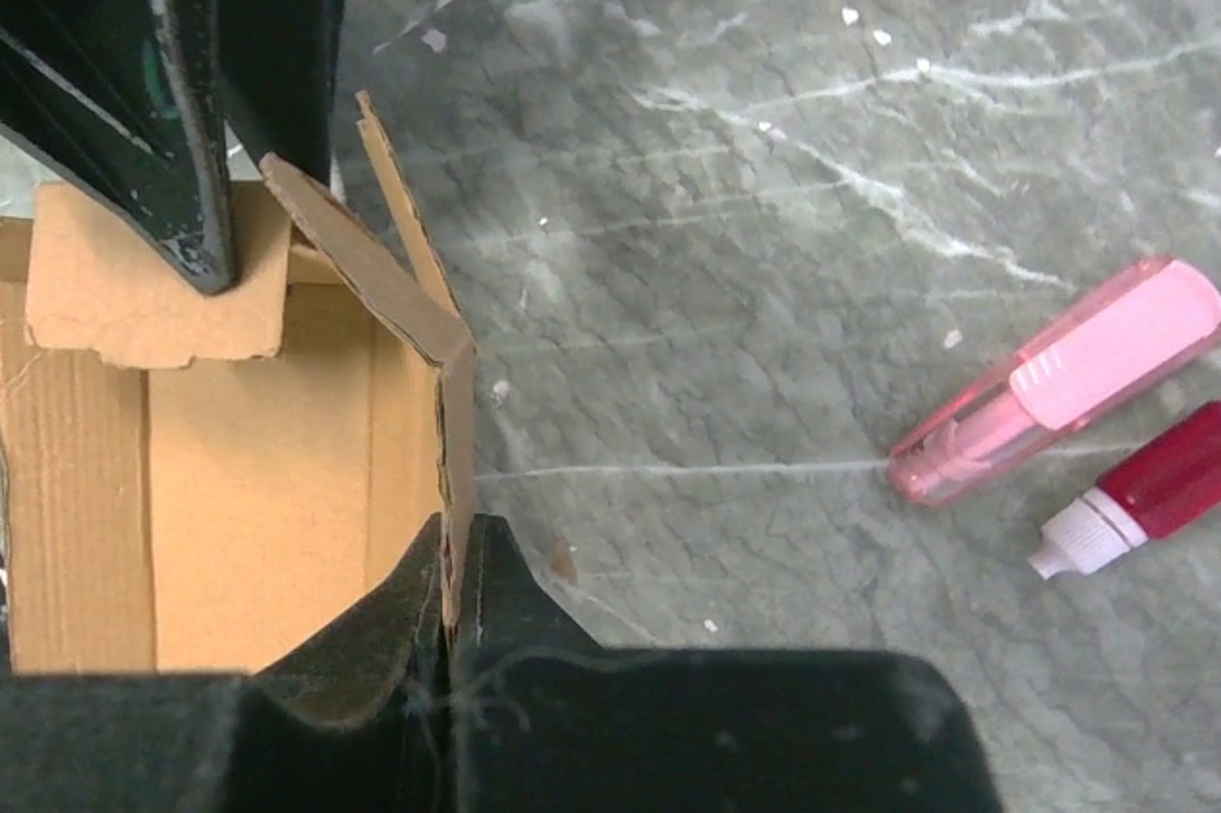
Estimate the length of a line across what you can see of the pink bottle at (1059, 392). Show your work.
Actual span: about 2.5 cm
Endpoints: (1028, 342), (1081, 428)
Span in pixels = sqrt((1081 - 1028)^2 + (428 - 342)^2) = 101 px
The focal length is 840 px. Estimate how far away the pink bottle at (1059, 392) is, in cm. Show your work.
Depth = focal length * actual span / span in pixels = 840 * 2.5 / 101 = 20.8 cm
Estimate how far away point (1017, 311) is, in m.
0.224
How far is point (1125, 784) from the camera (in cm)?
22.9
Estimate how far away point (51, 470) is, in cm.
25.7
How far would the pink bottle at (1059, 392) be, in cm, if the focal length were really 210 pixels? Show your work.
Depth = focal length * actual span / span in pixels = 210 * 2.5 / 101 = 5.2 cm
